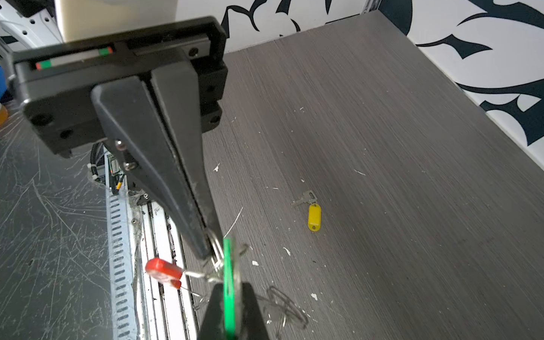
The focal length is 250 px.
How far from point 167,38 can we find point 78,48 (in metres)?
0.039

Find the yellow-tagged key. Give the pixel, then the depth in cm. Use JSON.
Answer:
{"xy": [314, 216], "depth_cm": 49.4}

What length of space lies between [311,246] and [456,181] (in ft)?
1.050

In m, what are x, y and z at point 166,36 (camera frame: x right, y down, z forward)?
(-0.053, -0.062, 0.115)

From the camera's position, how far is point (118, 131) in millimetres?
95

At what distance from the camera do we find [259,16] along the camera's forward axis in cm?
71.9

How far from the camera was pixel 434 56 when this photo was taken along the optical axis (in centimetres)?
73.9

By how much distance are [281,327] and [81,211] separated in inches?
16.38

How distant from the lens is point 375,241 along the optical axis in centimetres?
49.2

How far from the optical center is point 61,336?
369 mm

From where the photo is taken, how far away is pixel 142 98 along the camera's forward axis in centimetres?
9.7

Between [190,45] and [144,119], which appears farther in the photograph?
[190,45]

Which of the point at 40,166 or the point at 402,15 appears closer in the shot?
the point at 40,166

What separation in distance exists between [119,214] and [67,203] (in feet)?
0.380

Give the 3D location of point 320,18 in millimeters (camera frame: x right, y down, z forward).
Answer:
(149, -459, 817)

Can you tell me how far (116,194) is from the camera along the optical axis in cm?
47.2

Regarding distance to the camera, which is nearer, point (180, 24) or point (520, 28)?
point (180, 24)

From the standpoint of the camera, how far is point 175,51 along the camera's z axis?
0.109 meters
